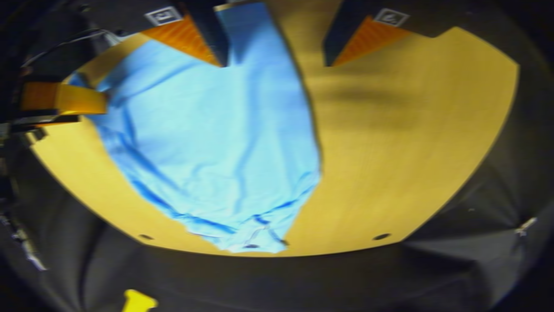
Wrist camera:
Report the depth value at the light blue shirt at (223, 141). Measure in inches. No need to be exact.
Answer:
roughly 9 inches
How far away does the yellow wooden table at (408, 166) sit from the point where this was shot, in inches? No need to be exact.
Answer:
roughly 10 inches
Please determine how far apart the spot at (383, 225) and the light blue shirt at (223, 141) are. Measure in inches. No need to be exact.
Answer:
roughly 18 inches
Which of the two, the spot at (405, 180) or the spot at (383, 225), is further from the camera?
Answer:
the spot at (383, 225)
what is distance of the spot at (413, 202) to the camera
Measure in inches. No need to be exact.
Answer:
roughly 14 inches
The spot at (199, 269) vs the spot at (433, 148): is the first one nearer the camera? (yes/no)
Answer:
no
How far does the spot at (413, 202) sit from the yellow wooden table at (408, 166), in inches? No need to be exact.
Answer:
roughly 7 inches
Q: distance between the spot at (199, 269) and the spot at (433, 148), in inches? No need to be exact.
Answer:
roughly 31 inches
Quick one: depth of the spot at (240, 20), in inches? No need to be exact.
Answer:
roughly 5 inches
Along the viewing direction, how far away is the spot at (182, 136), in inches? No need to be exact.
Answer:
roughly 8 inches
